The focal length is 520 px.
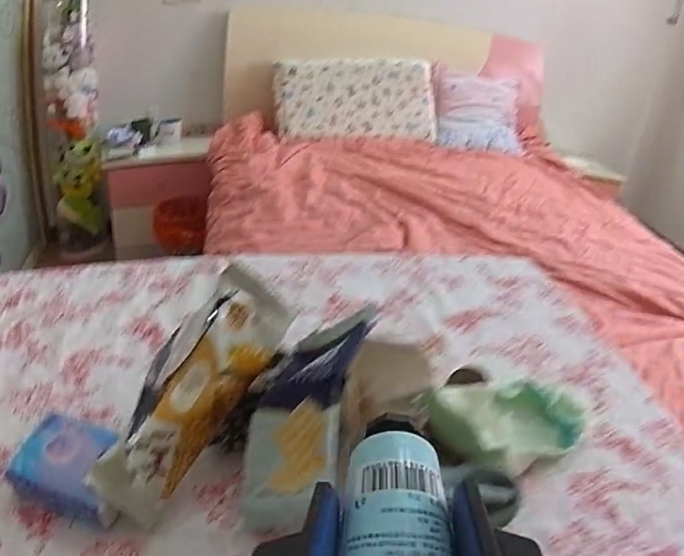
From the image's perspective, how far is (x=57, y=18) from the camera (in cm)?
164.4

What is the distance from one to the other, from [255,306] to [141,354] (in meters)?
0.13

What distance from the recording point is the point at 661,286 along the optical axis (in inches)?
45.59

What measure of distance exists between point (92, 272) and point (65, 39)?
1.74m

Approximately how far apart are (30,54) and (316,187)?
1.44 meters

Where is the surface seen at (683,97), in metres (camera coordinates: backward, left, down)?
(-2.515, -1.988, -1.209)

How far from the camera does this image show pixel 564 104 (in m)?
2.46

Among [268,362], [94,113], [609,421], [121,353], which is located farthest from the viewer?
[94,113]

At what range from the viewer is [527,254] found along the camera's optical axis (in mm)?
1226

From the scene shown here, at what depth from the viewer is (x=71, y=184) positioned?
192.4cm

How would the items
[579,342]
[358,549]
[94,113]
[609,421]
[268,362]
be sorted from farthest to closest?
[94,113] > [579,342] > [609,421] > [268,362] > [358,549]

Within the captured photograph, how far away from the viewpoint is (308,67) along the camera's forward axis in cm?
194.3

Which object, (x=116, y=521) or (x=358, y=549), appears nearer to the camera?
(x=358, y=549)

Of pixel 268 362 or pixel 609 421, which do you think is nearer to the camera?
pixel 268 362

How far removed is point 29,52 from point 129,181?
79.7 cm

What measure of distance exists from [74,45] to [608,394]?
210.1cm

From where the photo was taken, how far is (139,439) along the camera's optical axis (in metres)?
0.23

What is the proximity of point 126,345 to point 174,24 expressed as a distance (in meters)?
1.99

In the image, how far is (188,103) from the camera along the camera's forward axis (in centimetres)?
208.3

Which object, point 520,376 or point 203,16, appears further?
point 203,16

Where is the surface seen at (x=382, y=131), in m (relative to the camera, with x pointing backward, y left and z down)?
(-2.002, -0.148, -0.585)

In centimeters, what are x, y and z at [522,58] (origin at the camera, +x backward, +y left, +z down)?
(-223.5, -81.8, -109.1)

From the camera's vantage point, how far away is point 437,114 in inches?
82.67
